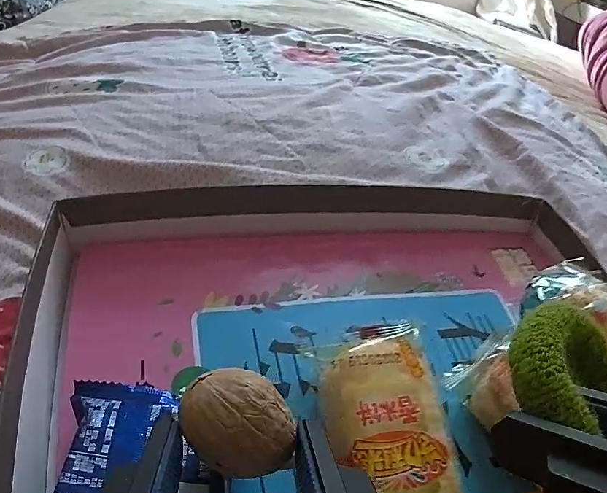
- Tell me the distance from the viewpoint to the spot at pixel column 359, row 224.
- 10.3 inches
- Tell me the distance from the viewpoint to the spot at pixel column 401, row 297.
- 9.1 inches
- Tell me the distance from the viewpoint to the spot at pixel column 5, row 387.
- 5.0 inches
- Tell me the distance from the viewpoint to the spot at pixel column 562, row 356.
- 4.6 inches
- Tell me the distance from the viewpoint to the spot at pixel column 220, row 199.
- 9.2 inches
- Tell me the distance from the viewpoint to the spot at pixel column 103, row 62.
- 16.6 inches
